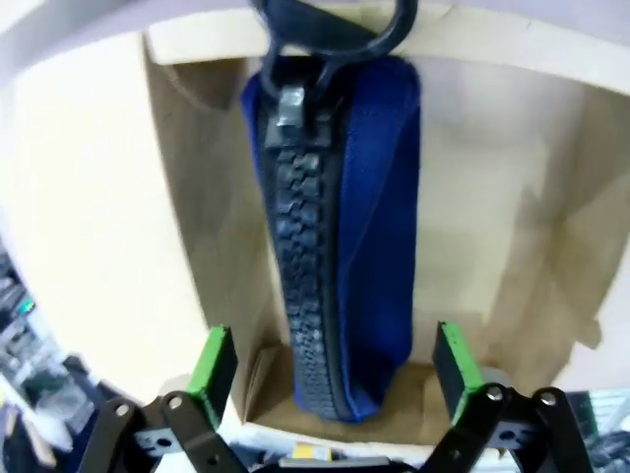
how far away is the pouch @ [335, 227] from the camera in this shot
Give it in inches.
4.5

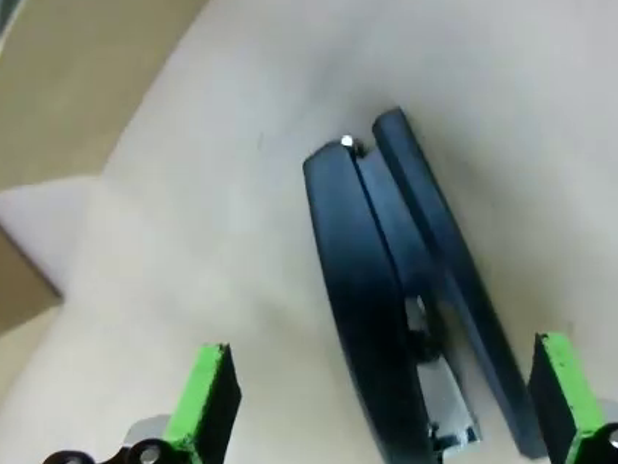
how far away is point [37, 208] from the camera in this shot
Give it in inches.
7.6

